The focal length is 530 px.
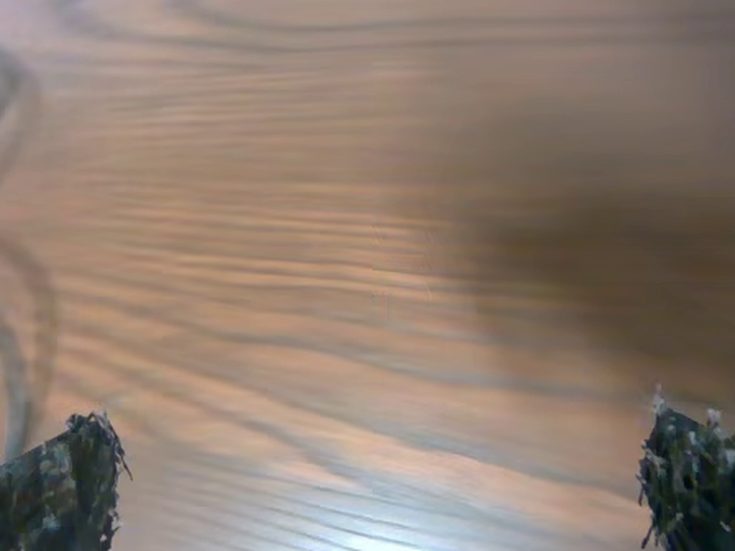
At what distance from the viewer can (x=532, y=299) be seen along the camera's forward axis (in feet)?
0.671

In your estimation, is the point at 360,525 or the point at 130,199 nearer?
the point at 360,525

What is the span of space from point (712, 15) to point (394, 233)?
153mm

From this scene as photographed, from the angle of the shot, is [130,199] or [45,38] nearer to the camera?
[130,199]

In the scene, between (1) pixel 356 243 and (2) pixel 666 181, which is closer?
(2) pixel 666 181

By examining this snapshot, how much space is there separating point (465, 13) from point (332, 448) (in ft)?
0.662

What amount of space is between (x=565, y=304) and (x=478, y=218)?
4.8 centimetres

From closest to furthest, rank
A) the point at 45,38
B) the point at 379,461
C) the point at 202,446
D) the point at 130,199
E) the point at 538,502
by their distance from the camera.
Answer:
the point at 538,502 → the point at 379,461 → the point at 202,446 → the point at 130,199 → the point at 45,38

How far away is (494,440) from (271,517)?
3.78 inches

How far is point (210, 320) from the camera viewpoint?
0.248 m

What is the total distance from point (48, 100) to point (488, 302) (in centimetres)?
29.1

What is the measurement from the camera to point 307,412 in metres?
0.222

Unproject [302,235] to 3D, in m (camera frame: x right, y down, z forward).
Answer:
(-0.030, -0.018, 0.243)

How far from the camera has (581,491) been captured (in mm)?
184

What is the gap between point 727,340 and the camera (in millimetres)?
181

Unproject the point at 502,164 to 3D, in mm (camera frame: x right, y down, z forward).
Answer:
(56, -46, 221)

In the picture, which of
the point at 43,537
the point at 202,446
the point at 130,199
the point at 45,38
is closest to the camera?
the point at 43,537

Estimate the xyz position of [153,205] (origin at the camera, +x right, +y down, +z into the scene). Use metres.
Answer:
(-0.111, -0.036, 0.275)

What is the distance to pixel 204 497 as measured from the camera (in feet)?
0.747

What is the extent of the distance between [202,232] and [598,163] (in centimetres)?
18.1

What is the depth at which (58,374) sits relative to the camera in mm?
269

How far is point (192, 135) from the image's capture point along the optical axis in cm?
27.8

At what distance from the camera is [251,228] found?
0.253 meters
